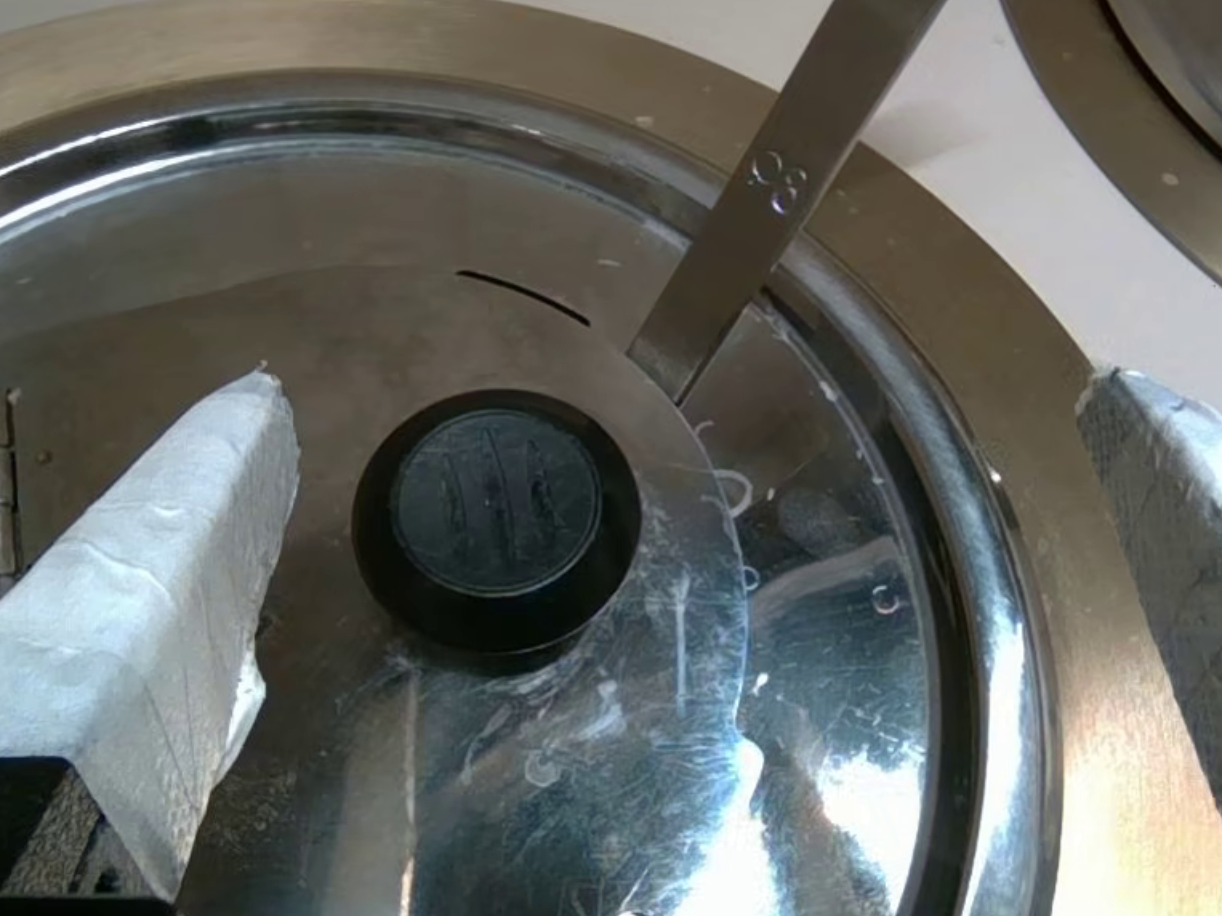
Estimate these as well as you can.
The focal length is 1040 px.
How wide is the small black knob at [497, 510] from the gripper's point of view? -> 0.044 m
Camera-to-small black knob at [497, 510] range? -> 0.161 m
